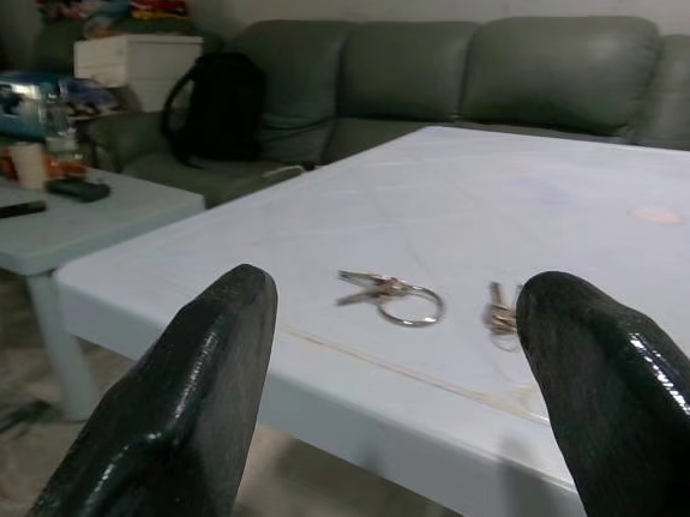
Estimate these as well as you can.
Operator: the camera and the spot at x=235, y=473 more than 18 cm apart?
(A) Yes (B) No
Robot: B
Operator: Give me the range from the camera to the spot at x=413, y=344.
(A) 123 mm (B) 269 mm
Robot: B
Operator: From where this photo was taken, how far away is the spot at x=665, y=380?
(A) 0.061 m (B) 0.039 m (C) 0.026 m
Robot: A
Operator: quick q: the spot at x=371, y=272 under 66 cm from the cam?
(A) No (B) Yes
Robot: B
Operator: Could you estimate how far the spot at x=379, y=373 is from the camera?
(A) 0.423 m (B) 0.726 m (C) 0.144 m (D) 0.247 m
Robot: D
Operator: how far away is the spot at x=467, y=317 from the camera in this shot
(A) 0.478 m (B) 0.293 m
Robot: B
